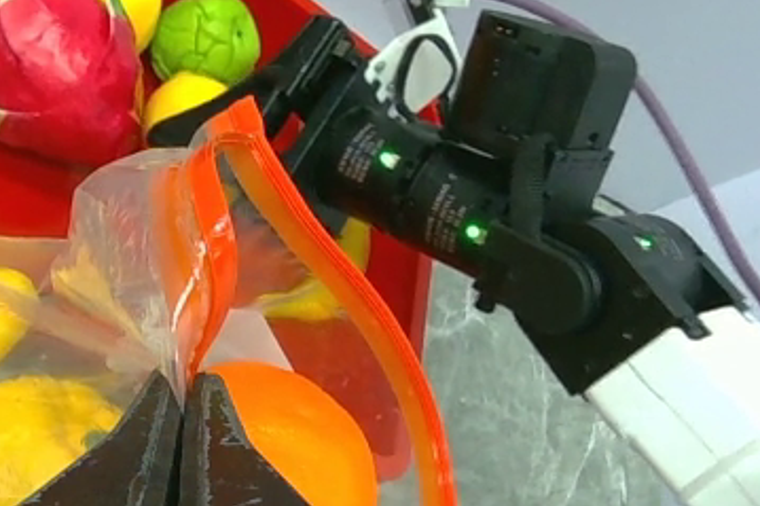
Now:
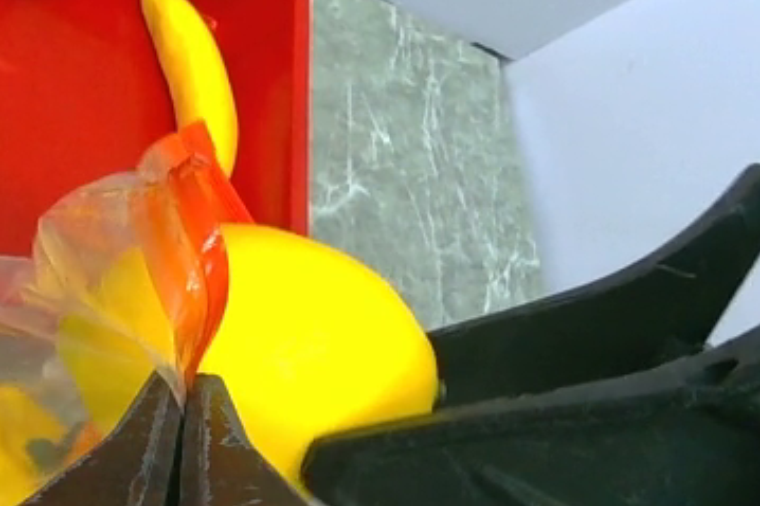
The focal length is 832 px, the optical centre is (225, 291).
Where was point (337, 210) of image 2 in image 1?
[453, 334]
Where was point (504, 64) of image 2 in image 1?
hidden
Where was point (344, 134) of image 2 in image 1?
hidden
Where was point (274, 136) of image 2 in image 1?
[401, 259]
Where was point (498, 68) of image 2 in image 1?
hidden
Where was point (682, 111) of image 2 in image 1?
out of view
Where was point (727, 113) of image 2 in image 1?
out of view
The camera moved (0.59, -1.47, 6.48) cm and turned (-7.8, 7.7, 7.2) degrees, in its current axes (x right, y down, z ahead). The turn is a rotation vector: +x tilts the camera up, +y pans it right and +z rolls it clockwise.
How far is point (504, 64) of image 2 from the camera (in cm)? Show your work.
Same point in image 1: hidden, so can't triangulate
Depth by eye ≈ 86.3 cm
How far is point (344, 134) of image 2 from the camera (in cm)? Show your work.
Same point in image 1: hidden, so can't triangulate
Depth by eye ≈ 63.5 cm
